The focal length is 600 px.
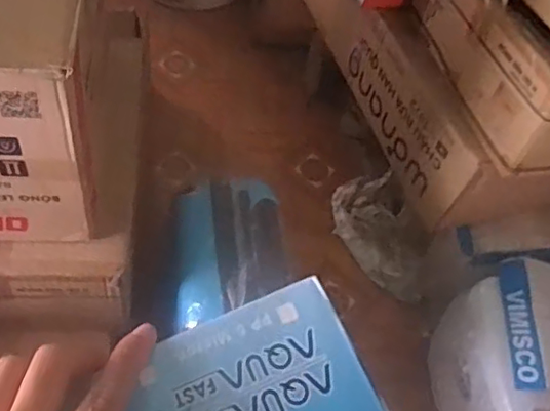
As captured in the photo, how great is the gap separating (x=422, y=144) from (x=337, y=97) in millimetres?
661

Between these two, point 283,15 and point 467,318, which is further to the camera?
point 283,15

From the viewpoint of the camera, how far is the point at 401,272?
1.620 m

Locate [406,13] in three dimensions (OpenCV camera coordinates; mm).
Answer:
(267, -397, 1282)

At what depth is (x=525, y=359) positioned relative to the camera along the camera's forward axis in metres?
1.198

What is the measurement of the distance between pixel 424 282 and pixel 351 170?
45.2 centimetres

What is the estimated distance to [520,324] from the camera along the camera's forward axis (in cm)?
124.1

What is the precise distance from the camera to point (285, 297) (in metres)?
0.285

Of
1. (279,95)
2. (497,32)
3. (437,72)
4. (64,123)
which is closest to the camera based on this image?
(64,123)

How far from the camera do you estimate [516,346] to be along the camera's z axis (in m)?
1.214

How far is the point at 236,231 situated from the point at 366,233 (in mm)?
729

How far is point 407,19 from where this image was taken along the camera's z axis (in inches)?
50.50

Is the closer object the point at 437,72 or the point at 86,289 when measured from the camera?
the point at 86,289

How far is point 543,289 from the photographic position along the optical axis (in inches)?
50.86

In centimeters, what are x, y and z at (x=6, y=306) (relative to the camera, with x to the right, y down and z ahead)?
(-43.9, 16.8, 94.0)

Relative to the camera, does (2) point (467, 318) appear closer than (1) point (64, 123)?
No

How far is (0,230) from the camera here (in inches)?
33.16

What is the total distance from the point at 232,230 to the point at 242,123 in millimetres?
839

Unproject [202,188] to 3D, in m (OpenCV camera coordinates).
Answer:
(-0.128, -0.031, 1.048)

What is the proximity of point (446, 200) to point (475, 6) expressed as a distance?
363 millimetres

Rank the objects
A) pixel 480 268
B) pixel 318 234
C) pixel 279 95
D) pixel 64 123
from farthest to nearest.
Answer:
pixel 279 95 → pixel 318 234 → pixel 480 268 → pixel 64 123

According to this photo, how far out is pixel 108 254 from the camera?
90.9cm

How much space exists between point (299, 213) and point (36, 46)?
1182 millimetres
